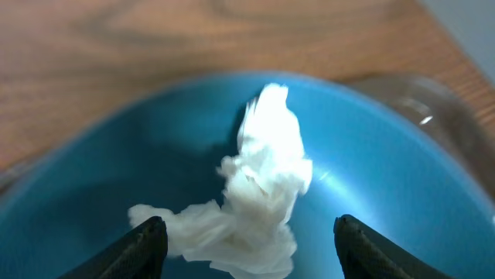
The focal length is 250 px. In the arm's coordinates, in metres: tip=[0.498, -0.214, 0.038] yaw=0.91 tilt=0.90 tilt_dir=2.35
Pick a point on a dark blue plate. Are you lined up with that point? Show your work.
Dark blue plate: at (143, 160)
Where the gripper would land if it went straight down: (239, 233)
Error right in the image ~ -0.047 m
Error up in the image ~ 0.031 m
Image right, in the arm's axes = (cos(yaw), sin(yaw)) = (cos(0.91), sin(0.91)) = (0.614, 0.790)
Image up, in the arm's axes = (-sin(yaw), cos(yaw)) = (-0.790, 0.614)
Move = error right * image right + error up * image up = -0.047 * (0.614, 0.790) + 0.031 * (-0.790, 0.614) = (-0.053, -0.018) m
New position = tip + move = (0.498, -0.214) + (-0.053, -0.018) = (0.445, -0.232) m
Distance to move = sqrt((-0.053)**2 + (-0.018)**2) = 0.056 m
Lined up (within 0.02 m)? 0.056 >= 0.02, so no
